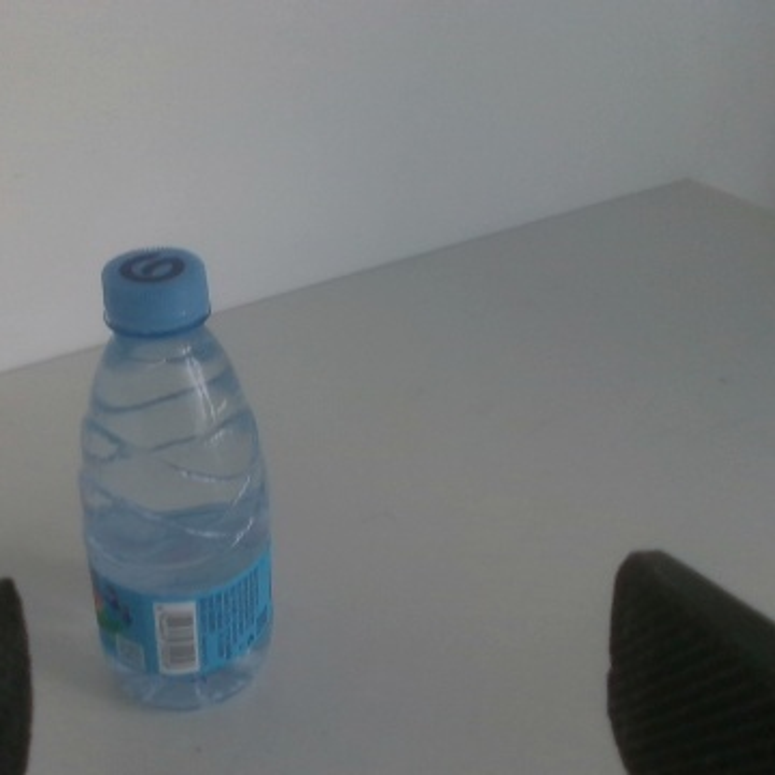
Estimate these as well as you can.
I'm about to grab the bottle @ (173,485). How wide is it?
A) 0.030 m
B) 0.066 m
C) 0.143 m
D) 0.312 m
B
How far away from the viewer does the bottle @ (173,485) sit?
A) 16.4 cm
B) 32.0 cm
B
